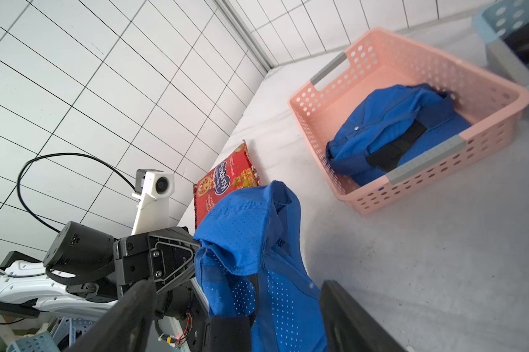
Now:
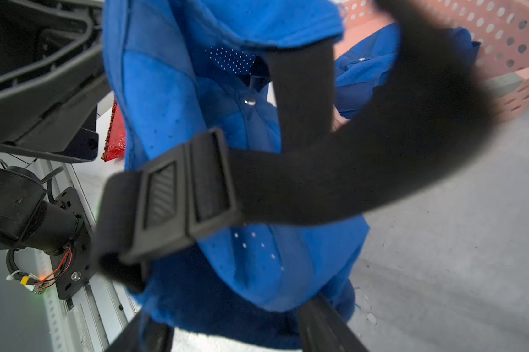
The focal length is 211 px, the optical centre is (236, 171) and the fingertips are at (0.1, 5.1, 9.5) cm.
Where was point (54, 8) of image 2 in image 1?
[178, 244]
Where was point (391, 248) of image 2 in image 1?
[417, 286]
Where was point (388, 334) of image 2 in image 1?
out of view
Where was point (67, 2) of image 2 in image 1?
[182, 241]
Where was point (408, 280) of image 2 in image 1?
[436, 313]
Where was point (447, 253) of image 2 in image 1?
[467, 285]
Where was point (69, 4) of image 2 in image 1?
[183, 242]
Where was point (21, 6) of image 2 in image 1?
[168, 245]
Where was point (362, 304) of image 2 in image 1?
[401, 338]
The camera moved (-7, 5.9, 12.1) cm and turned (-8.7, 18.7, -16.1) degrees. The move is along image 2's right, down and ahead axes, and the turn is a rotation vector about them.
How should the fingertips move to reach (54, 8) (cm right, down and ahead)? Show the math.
Match in image 1: (178, 244)
Lens distortion: small, but non-square pixels can throw off triangulation
Depth ~ 7.9 cm
Right of the camera ~ -6.8 cm
Down from the camera ~ -5.7 cm
Offset = (right, down, depth) - fingertips = (-6.8, -5.7, 7.9) - (0.1, 5.1, 9.5) = (-6.9, -10.8, -1.6) cm
Would the fingertips close on that exact spot? no
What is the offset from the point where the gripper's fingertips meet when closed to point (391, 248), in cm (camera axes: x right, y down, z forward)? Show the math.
Match in image 1: (417, 286)
Lens distortion: small
Without the rotation = (417, 286) rotated by (8.7, -18.7, 16.1) degrees = (289, 260)
Disparity in x = 289 - 391 = -102 px
Pixels from centre = 289 - 236 = 53 px
Depth = (focal length * move right - pixels from centre * move ahead) / disparity = (211 * (-7) - 53 * 12.1) / (-102) = (-1477 - 641.3) / (-102) = -2118.3 / (-102) = 20.8 cm
Right of the camera ~ 15.3 cm
Down from the camera ~ 7.1 cm
Offset = (right, down, depth) - fingertips = (15.3, 7.1, 20.8) - (0.1, 5.1, 9.5) = (15.2, 2.0, 11.3) cm
Would the fingertips close on that exact spot? no
